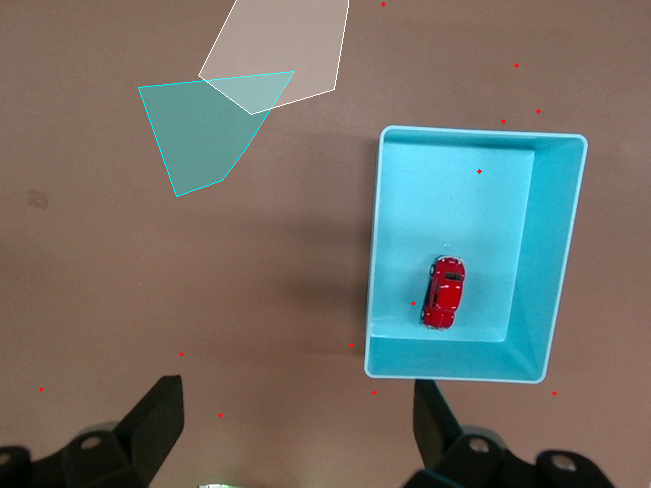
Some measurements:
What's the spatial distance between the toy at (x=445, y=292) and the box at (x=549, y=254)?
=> Approximately 14.3 centimeters.
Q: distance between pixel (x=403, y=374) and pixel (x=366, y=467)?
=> Approximately 25.9 centimeters.
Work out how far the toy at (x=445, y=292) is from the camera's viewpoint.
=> Approximately 55.3 centimeters.
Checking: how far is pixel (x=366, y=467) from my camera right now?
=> Approximately 66.9 centimeters.
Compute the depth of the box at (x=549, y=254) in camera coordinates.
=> Approximately 51.3 centimeters.
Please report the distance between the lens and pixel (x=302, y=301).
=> Approximately 60.2 centimeters.
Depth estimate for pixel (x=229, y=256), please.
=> Approximately 58.6 centimeters.
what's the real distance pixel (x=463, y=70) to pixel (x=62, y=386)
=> Approximately 78.0 centimeters.
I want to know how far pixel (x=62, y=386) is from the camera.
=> Approximately 63.5 centimeters.
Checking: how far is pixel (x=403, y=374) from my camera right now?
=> Approximately 51.9 centimeters.
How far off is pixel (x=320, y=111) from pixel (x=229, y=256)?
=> Approximately 24.8 centimeters.
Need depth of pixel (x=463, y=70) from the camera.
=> Approximately 52.8 centimeters.
